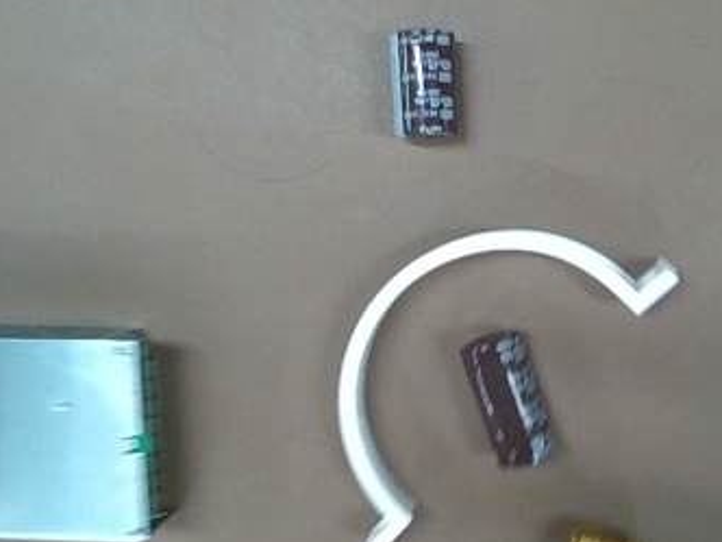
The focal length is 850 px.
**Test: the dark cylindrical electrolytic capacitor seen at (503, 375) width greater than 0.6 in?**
yes

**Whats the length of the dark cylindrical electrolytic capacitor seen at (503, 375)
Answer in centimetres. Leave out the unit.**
6.4

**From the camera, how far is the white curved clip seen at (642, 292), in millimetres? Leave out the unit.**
389

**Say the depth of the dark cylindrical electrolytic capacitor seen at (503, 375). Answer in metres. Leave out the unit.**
0.397

